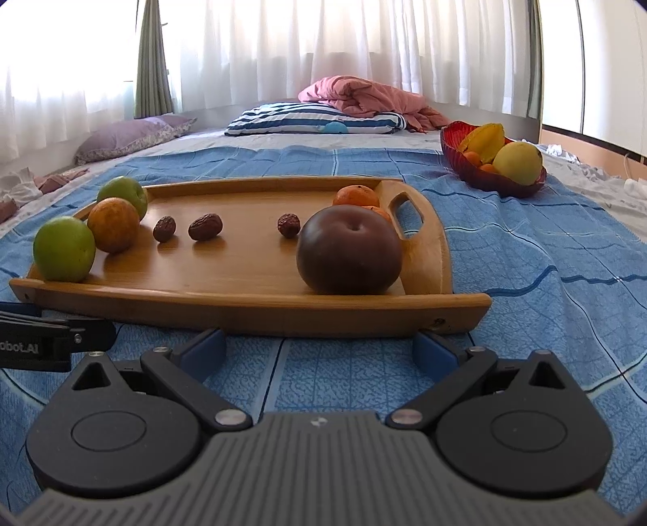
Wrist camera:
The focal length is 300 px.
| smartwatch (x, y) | not in the image |
| pixel [432, 395]-pixel [527, 312] closer to camera | pixel [432, 395] |
| the green drape near [152, 61] depth | 124.0 centimeters |
